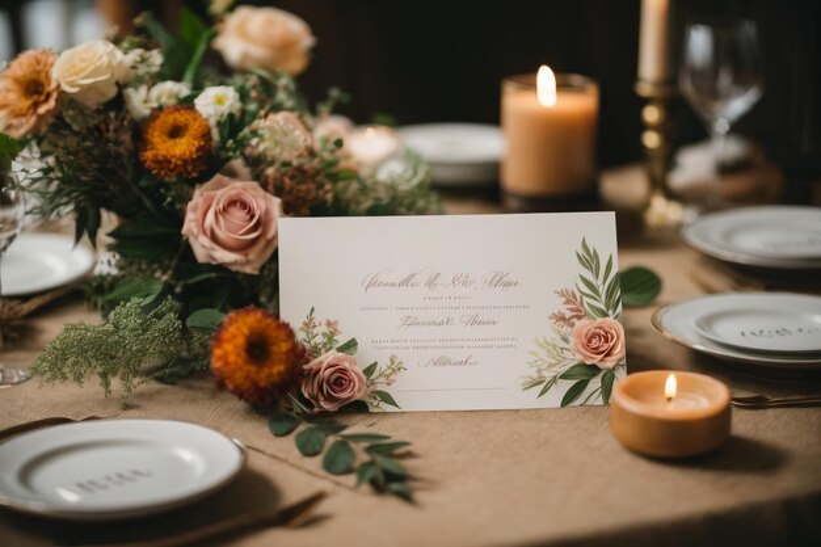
Measured point to point, the white plate @ (x=458, y=151) and the eucalyptus sprig @ (x=348, y=450) are 1.9 ft apart.
Measured end to end, the brass candlestick @ (x=659, y=156) is approximately 0.4 ft.
In camera coordinates, the brass candlestick @ (x=659, y=156) has a depth of 4.2 ft.
Of the eucalyptus sprig @ (x=348, y=450) and the white plate @ (x=458, y=151), the one farther from the camera is the white plate.
